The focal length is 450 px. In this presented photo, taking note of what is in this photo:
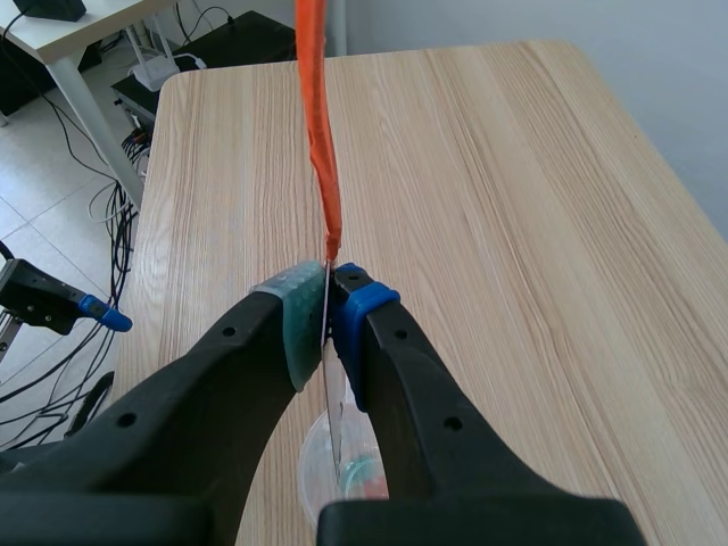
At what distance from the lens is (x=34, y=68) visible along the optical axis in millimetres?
1773

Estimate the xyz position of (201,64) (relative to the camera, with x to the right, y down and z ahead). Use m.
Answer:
(-0.410, -0.500, 1.067)

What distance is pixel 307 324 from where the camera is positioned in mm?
115

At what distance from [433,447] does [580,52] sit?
0.734 m

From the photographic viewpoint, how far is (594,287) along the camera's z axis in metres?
0.425

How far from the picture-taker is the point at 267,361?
0.096 m

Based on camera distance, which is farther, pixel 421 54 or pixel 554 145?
pixel 421 54

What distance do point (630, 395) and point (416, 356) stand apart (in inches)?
14.31

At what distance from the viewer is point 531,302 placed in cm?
41.7

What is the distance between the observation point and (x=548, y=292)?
0.423 m

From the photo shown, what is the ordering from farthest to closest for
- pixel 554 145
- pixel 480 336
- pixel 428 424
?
pixel 554 145, pixel 480 336, pixel 428 424

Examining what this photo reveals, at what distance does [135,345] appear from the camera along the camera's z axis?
39.6 cm

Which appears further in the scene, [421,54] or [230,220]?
[421,54]

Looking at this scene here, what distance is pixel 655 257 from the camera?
44.4cm

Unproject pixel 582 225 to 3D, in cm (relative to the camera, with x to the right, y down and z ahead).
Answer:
(22.3, -4.7, 46.7)

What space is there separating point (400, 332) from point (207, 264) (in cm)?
38.8

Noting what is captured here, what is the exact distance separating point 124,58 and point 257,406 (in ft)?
7.772

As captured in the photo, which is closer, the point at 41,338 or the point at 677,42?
the point at 677,42

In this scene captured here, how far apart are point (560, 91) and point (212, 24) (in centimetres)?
108.5

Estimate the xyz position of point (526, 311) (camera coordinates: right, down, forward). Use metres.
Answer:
(0.143, 0.038, 0.412)

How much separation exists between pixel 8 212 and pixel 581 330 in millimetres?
1809

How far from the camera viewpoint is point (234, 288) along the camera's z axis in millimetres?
427

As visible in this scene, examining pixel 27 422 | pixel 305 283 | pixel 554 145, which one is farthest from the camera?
pixel 27 422
